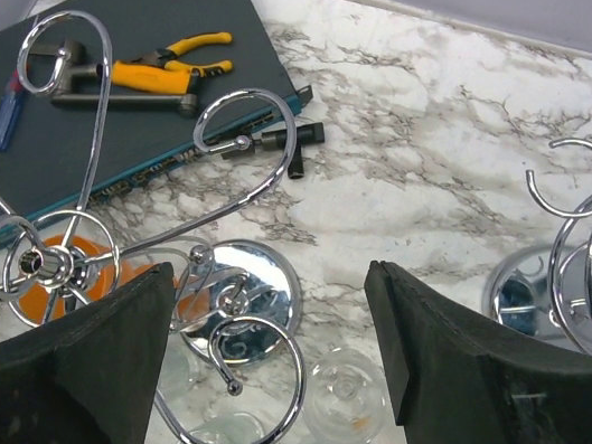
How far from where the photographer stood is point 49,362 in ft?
0.243

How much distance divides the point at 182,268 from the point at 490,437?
49.2cm

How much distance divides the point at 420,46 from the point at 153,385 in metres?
0.545

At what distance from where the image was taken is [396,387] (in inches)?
4.67

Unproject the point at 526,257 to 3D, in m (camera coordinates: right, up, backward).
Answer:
(0.242, -0.038, -0.462)

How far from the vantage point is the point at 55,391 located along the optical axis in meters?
0.075

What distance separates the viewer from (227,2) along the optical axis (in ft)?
1.831

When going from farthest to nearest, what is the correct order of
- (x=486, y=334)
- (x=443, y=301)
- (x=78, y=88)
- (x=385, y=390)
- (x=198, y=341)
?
(x=78, y=88), (x=198, y=341), (x=385, y=390), (x=443, y=301), (x=486, y=334)

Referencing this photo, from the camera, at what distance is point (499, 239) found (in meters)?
0.487

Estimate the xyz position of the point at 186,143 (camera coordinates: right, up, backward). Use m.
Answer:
(-0.131, 0.094, -0.520)

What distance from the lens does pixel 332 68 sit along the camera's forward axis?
0.565 meters

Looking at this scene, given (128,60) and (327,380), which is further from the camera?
(128,60)

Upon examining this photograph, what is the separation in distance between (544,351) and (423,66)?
1.759 feet

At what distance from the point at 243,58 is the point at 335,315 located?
32.7 centimetres

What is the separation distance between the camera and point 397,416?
0.118 metres

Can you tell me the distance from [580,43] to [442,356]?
0.594 meters

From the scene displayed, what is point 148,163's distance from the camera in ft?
1.710

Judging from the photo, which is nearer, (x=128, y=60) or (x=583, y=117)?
(x=583, y=117)

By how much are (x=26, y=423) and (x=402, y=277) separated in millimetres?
93

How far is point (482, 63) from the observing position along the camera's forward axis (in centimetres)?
53.9

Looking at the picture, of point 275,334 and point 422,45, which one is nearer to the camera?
point 275,334

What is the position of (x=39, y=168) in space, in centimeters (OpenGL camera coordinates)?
(-32.1, 6.7, -54.1)

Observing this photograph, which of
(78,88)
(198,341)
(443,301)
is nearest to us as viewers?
(443,301)
